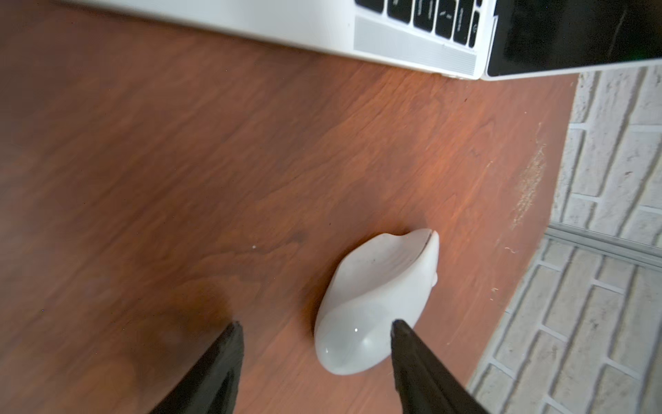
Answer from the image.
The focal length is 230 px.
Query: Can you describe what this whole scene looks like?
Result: A reddish-brown wooden surface holds a curved, glossy white object and part of an open silver laptop. Two dark gripper fingers reach in from the bottom edge. Whitish brickwork shows along the right side.
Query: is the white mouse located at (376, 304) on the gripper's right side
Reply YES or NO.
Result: YES
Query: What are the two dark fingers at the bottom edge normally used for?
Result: They are used for gripping and picking up objects.
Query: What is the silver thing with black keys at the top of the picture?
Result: A laptop
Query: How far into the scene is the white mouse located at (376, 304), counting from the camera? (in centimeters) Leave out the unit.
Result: 11.9
